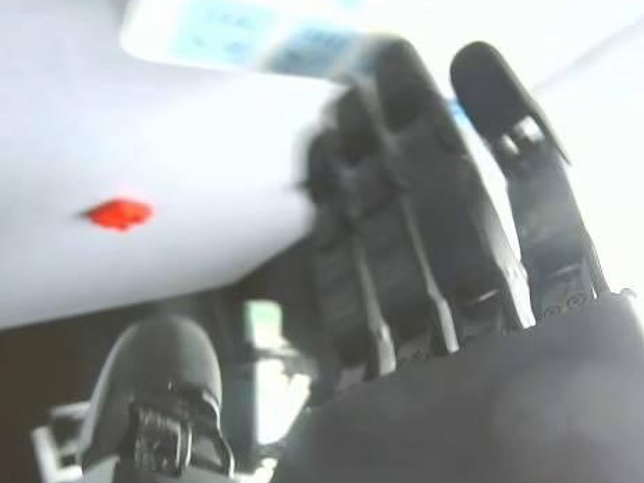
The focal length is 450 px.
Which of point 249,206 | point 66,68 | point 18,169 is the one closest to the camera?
point 66,68

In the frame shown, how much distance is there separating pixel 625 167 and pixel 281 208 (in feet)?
1.297

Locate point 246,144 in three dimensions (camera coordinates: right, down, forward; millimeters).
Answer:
(-57, -75, 374)

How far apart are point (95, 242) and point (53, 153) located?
6.93 inches

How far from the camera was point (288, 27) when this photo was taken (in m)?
0.197

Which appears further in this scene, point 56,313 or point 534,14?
point 56,313

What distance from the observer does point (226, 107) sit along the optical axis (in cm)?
31.5

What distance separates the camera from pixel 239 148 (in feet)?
1.232

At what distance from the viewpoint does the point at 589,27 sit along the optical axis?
369 mm

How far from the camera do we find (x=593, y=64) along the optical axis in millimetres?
458

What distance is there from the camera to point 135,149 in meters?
0.332

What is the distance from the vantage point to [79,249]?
1.536ft

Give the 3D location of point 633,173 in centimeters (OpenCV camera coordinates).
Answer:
(34.4, -7.8, 46.3)

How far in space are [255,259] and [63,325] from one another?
0.274 metres

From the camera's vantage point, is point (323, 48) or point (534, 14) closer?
point (323, 48)

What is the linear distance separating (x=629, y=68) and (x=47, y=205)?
1.771ft

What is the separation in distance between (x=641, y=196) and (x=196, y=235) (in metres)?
0.506

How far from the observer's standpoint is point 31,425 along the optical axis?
60.4 cm

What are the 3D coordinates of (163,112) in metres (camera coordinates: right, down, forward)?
(-0.094, -0.077, 0.300)

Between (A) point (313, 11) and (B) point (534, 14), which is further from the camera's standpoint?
(B) point (534, 14)

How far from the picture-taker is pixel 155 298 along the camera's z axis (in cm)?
76.5

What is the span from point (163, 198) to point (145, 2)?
27.3 centimetres

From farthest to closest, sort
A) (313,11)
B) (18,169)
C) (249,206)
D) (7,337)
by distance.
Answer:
(7,337), (249,206), (18,169), (313,11)
